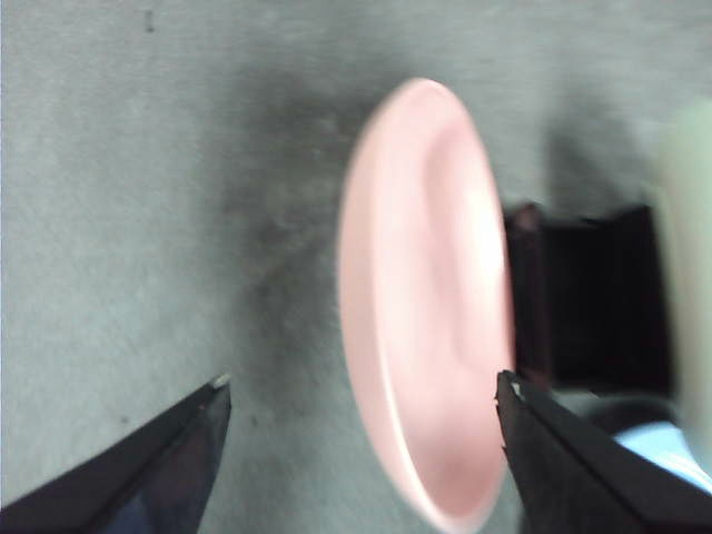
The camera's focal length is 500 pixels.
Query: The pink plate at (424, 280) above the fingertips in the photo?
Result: Yes.
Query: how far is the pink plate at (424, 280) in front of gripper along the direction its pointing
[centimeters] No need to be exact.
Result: 15 centimeters ahead.
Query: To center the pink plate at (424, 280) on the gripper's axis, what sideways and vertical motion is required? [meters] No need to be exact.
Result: Move 0.03 meters to the right and 0.03 meters down.
